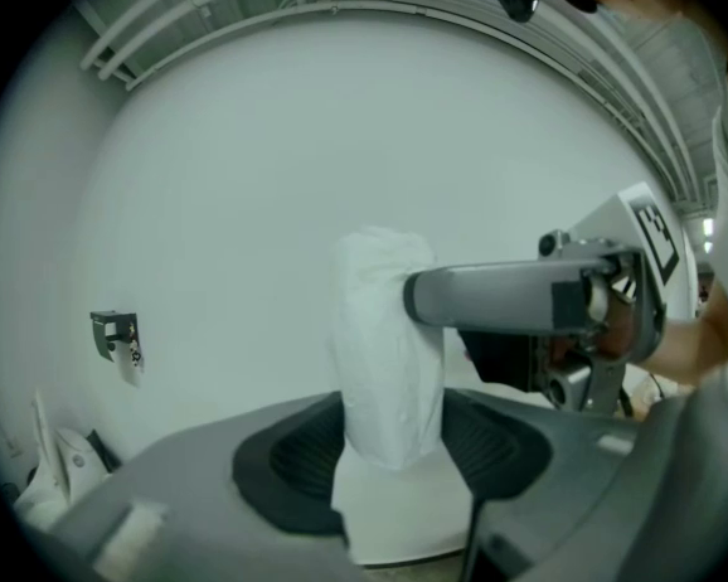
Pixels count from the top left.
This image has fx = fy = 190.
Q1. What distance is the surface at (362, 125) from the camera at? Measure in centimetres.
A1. It's roughly 36.1cm from the lens.

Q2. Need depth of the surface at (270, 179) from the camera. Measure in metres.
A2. Close to 0.352m.

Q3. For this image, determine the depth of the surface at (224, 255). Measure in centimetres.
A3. About 34.4cm.

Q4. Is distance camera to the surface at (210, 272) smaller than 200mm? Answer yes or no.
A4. No

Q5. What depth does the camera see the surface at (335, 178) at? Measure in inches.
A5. It's 13.9in away.

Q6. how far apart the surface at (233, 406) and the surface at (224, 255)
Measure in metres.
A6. Just about 0.314m.

